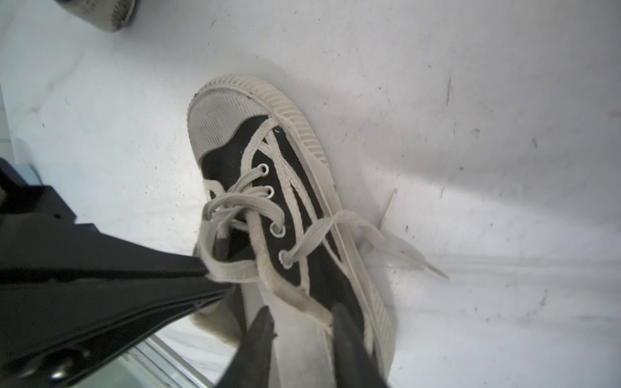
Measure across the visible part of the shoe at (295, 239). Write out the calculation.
True span ≈ 21.9 cm
Opposite edges: (187, 117), (394, 352)
Span in the image = sqrt((394 - 187)^2 + (352 - 117)^2) = 313 px
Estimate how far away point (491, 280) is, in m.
0.139
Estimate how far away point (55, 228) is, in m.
0.075
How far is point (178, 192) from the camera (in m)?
0.246
